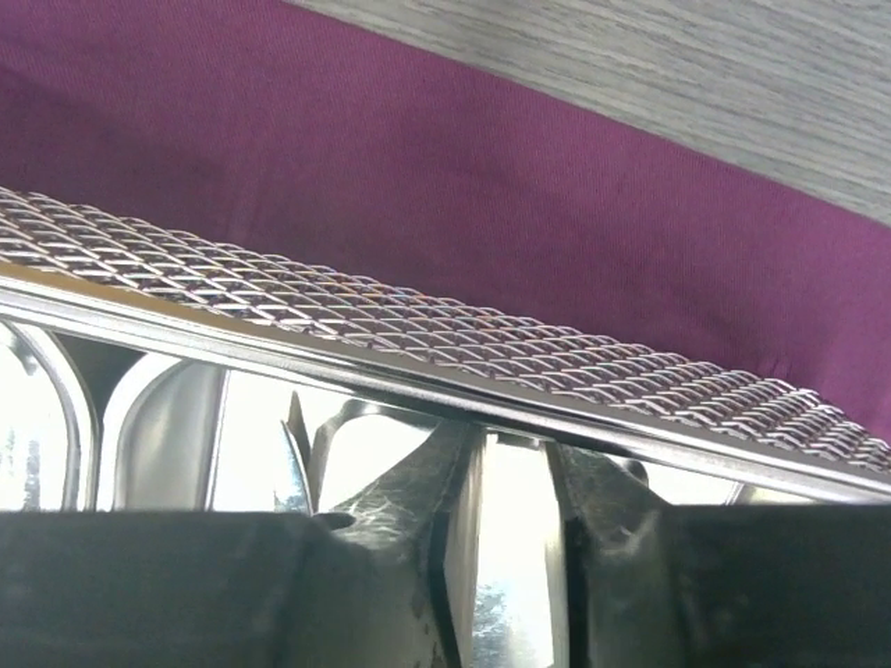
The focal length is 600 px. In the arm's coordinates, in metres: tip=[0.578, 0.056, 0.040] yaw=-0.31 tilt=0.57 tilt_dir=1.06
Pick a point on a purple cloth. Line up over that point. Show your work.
Purple cloth: pixel (240, 121)
Where the gripper would land: (502, 386)
Gap right in the image ≈ -0.059 m
Gap up in the image ≈ 0.069 m
Image right, in the arm's axes = (cos(yaw), sin(yaw)) = (cos(-0.31), sin(-0.31)) = (0.952, -0.305)
Image up, in the arm's axes = (-sin(yaw), cos(yaw)) = (0.305, 0.952)
Move = gap right × image right + gap up × image up = -0.059 × (0.952, -0.305) + 0.069 × (0.305, 0.952) = (-0.035, 0.084) m
New position = tip + move = (0.578, 0.056) + (-0.035, 0.084) = (0.543, 0.140) m
Distance to move = √((-0.035)² + 0.084²) = 0.091 m
Lined up to begin with (within 0.02 m)? 0.091 ≥ 0.02, so no
